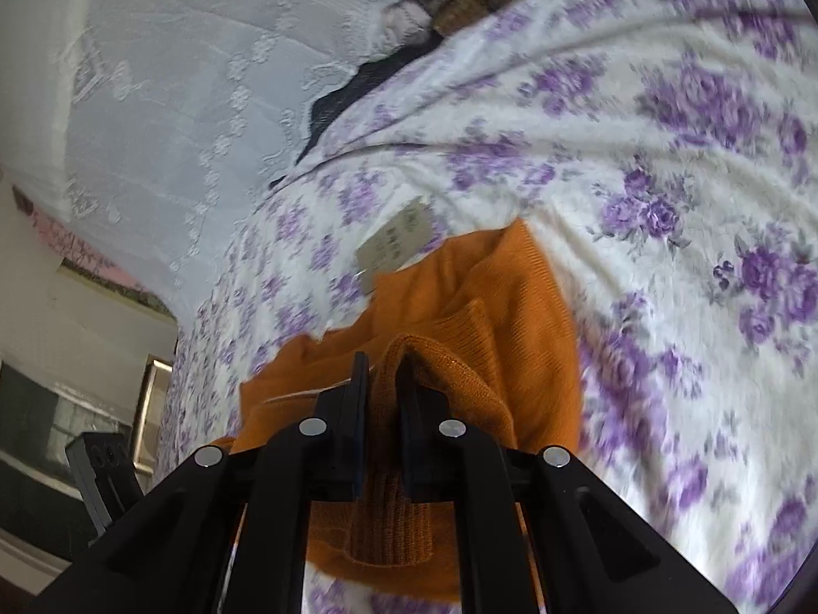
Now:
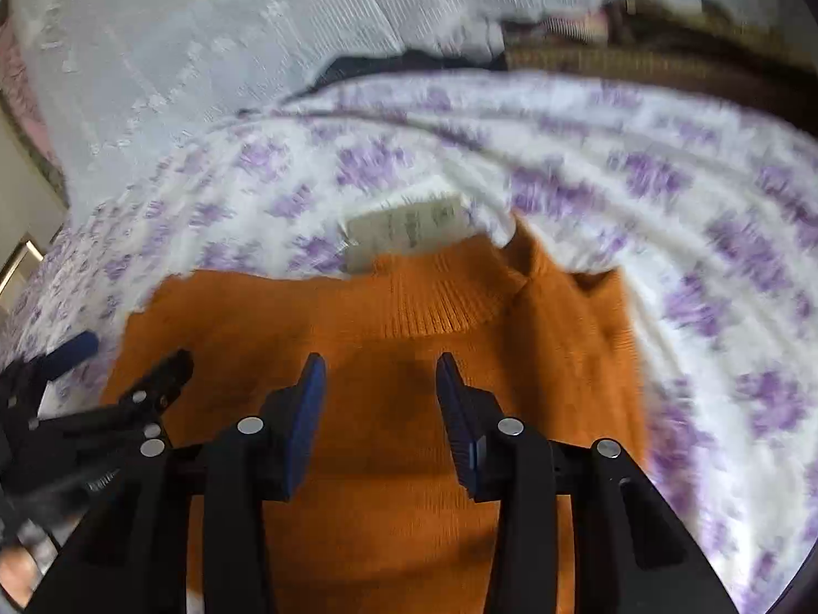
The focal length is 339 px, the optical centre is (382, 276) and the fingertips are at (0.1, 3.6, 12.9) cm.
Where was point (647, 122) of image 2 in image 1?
[541, 28]
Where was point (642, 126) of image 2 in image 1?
[537, 36]
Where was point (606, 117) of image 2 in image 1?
[504, 50]
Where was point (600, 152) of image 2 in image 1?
[512, 87]
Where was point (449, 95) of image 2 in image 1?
[387, 106]
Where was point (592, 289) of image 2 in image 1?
[498, 246]
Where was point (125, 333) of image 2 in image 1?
[241, 400]
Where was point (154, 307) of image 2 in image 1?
[257, 374]
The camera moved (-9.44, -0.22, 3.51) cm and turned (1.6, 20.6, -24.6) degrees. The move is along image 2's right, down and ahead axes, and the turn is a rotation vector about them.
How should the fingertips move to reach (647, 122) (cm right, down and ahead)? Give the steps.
Match in image 1: (541, 28)
Lens distortion: too large to triangulate
Depth by eye ≈ 17.3 cm
Right of the camera ≈ 19.7 cm
Down from the camera ≈ -11.4 cm
From the fingertips = (right, down, depth) − fingertips = (19.7, -11.4, 17.3) − (0.1, 3.6, 12.9) = (19.6, -15.0, 4.4) cm
Is that point where the fingertips would close? no
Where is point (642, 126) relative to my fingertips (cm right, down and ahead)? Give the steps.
Match in image 1: (537, 36)
Lens distortion: too large to triangulate
Depth by eye ≈ 17.3 cm
Right of the camera ≈ 18.9 cm
Down from the camera ≈ -10.9 cm
From the fingertips = (right, down, depth) − fingertips = (18.9, -10.9, 17.3) − (0.1, 3.6, 12.9) = (18.8, -14.5, 4.4) cm
Is that point where the fingertips would close? no
